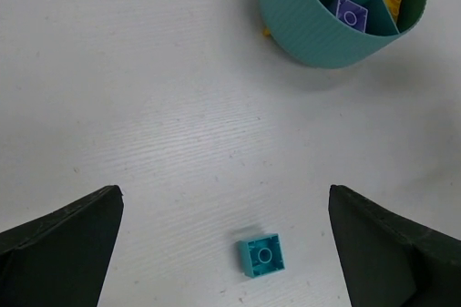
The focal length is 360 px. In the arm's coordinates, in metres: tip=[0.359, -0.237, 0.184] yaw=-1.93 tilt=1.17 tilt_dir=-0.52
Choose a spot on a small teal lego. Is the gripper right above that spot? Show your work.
Small teal lego: at (261, 253)
Spot straight below the gripper: (160, 219)
Offset right in the picture ≈ 0.091 m
Offset up in the picture ≈ -0.029 m
Picture right, in the arm's axes = (cos(yaw), sin(yaw)) = (cos(-1.93), sin(-1.93)) = (-0.352, -0.936)
Picture up, in the arm's axes = (-sin(yaw), cos(yaw)) = (0.936, -0.352)
Move = offset right * picture right + offset up * picture up = 0.091 * (-0.352, -0.936) + (-0.029) * (0.936, -0.352) = (-0.059, -0.075) m
Target = tip + move = (0.359, -0.237) + (-0.059, -0.075) = (0.300, -0.312) m
Length of the move = sqrt((-0.059)^2 + (-0.075)^2) = 0.095 m
Lined up (within 0.02 m)? 0.095 >= 0.02, so no
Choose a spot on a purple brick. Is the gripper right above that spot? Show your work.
Purple brick: at (346, 10)
Spot straight below the gripper: (160, 219)
Offset right in the picture ≈ 0.146 m
Offset up in the picture ≈ 0.185 m
Picture right, in the arm's axes = (cos(yaw), sin(yaw)) = (cos(-1.93), sin(-1.93)) = (-0.352, -0.936)
Picture up, in the arm's axes = (-sin(yaw), cos(yaw)) = (0.936, -0.352)
Move = offset right * picture right + offset up * picture up = 0.146 * (-0.352, -0.936) + 0.185 * (0.936, -0.352) = (0.122, -0.202) m
Target = tip + move = (0.359, -0.237) + (0.122, -0.202) = (0.481, -0.439) m
Length of the move = sqrt(0.122^2 + (-0.202)^2) = 0.236 m
Lined up (within 0.02 m)? 0.236 >= 0.02, so no
